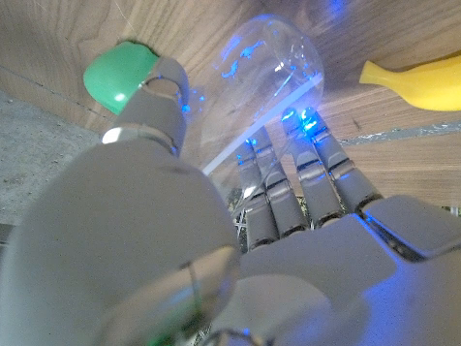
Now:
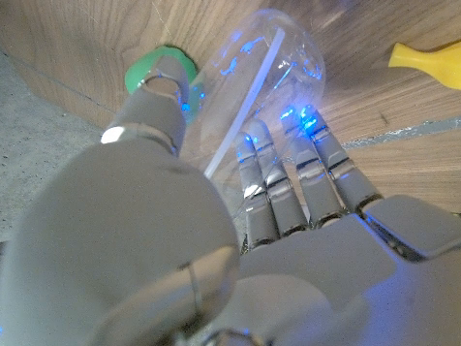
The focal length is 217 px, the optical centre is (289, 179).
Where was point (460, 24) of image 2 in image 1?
[423, 49]
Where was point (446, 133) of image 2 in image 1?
[412, 139]
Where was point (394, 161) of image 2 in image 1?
[366, 161]
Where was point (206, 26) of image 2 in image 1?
[175, 26]
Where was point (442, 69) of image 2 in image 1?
[407, 89]
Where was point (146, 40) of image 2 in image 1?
[106, 33]
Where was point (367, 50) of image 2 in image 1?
[340, 64]
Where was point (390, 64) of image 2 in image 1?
[361, 80]
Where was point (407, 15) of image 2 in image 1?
[376, 37]
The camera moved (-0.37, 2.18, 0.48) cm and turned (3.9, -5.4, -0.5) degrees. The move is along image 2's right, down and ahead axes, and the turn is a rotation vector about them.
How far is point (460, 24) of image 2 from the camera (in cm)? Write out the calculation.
Match in image 1: (423, 49)
Lens distortion: small, but non-square pixels can throw off triangulation
Estimated depth ≈ 14.8 cm
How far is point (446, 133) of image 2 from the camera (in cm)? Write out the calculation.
Match in image 1: (412, 139)
Lens distortion: small
With the camera's turn undone = (412, 139) rotated by (-3.9, 5.4, 0.5) degrees = (439, 153)
Parallax in y = 153 − 133 = 20 px
Pixels from centre = 153 − 179 = -26 px
Depth = (focal length × move down − pixels from centre × move ahead) / parallax = (217 × 2.18 − (-26) × 0.48) / 20 = (473.06 − (-12.48)) / 20 = 485.54 / 20 = 24.3 cm
